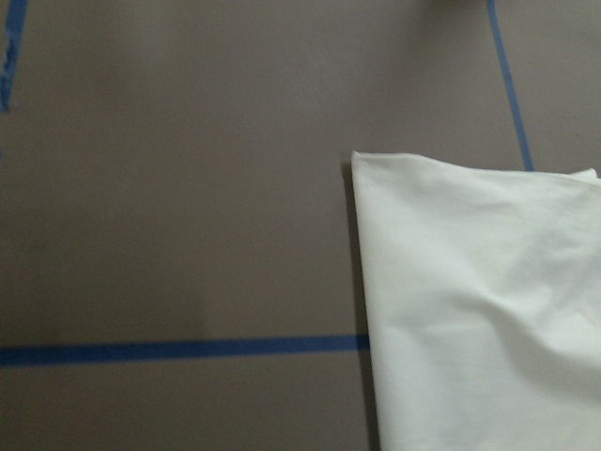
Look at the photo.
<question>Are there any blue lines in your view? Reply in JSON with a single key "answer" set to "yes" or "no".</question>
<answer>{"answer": "yes"}</answer>
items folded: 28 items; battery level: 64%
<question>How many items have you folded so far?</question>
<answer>28 items</answer>
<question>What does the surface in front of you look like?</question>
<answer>It is a plain, dark grey-brown surface marked with blue lines.</answer>
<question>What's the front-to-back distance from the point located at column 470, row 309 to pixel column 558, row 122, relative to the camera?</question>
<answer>Just about 11.1 centimetres.</answer>
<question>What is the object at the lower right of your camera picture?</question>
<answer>It is a piece of white fabric.</answer>
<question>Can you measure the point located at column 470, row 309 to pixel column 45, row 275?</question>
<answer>Straight line: 26.0 centimetres.</answer>
